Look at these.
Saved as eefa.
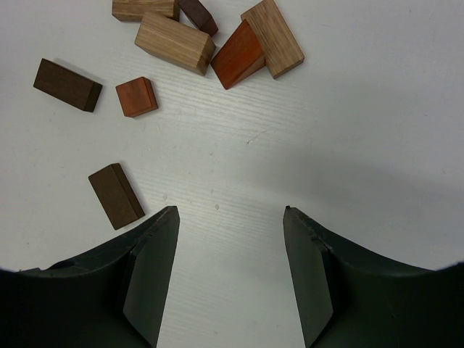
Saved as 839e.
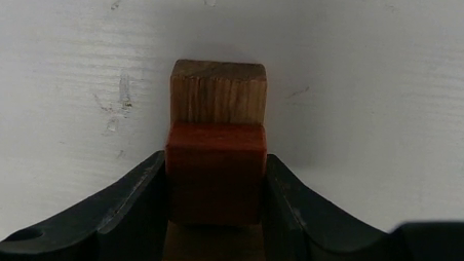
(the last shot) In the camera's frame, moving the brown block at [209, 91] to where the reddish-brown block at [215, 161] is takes 0.1 in right, 0.8 in down and 0.1 in back.
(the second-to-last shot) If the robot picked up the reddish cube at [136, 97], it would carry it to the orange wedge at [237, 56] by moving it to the right in the frame.
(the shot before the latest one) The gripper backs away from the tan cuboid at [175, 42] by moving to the right.
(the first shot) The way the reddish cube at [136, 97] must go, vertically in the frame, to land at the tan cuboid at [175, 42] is up.
